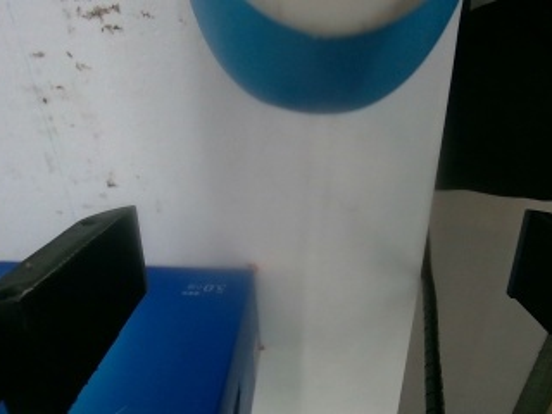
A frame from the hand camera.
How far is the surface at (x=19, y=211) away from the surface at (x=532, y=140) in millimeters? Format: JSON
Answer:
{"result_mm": 486}
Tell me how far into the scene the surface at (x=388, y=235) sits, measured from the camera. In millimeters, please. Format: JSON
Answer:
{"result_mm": 304}
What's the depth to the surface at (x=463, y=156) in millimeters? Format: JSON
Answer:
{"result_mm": 391}
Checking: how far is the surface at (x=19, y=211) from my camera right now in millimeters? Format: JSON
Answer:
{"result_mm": 323}
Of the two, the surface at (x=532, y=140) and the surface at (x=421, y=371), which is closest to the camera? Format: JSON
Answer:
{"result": "surface at (x=532, y=140)"}
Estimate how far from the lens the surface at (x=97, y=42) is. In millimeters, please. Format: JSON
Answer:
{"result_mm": 259}
